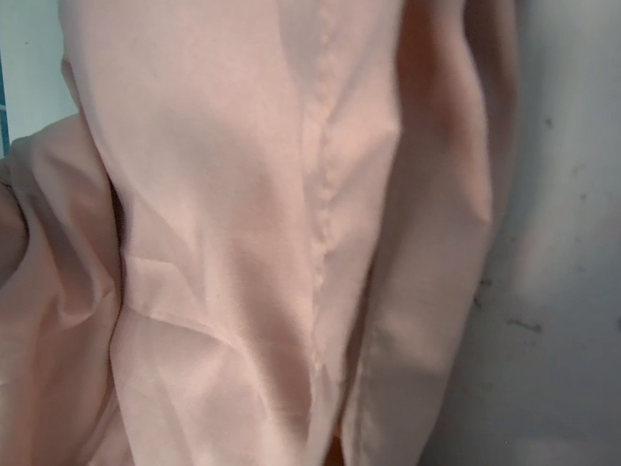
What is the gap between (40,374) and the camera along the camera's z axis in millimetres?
162

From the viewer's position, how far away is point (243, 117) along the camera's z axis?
0.101m

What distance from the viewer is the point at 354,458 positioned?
6.9 cm

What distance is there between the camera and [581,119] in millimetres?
55

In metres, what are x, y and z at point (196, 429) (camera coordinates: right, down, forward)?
(-0.042, 0.070, 0.126)

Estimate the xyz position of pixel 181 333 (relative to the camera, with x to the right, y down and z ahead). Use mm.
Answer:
(-51, 39, 140)

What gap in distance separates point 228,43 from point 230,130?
0.022m

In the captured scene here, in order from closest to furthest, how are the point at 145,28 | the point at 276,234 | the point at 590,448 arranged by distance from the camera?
1. the point at 590,448
2. the point at 276,234
3. the point at 145,28

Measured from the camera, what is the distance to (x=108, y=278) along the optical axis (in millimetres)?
172

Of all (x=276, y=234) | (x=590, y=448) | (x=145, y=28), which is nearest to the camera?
(x=590, y=448)

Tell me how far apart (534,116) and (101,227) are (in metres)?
0.184

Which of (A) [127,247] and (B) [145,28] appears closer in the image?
(B) [145,28]

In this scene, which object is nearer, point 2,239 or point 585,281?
point 585,281

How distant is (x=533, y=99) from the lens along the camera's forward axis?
0.060 m

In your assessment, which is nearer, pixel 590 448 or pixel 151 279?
pixel 590 448

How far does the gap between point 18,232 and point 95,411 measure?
8.7 centimetres

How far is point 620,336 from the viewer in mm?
51

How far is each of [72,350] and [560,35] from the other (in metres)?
0.213

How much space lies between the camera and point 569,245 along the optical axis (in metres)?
0.057

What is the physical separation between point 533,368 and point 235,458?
0.333 feet

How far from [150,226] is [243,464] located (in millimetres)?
97

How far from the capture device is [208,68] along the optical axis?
0.107 metres

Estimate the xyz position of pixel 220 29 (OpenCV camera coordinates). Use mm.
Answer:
(-24, -53, 102)
